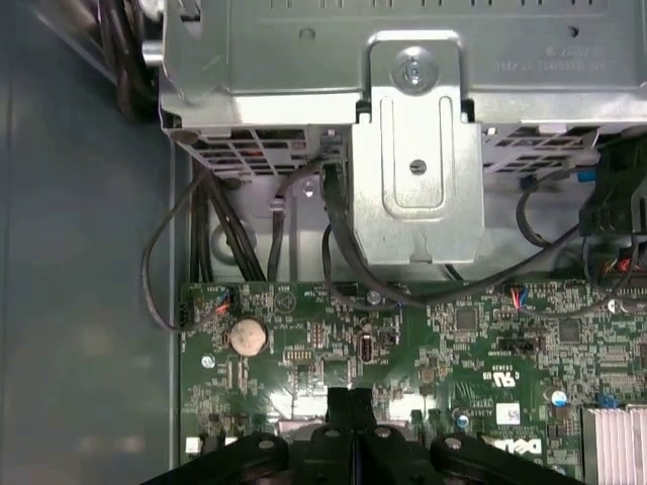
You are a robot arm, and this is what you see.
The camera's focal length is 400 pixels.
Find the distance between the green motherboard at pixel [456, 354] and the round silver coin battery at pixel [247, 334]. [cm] 11.8 centimetres
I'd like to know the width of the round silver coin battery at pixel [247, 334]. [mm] 21 millimetres
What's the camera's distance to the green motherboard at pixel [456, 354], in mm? 225 millimetres
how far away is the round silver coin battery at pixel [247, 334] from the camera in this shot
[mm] 221 millimetres
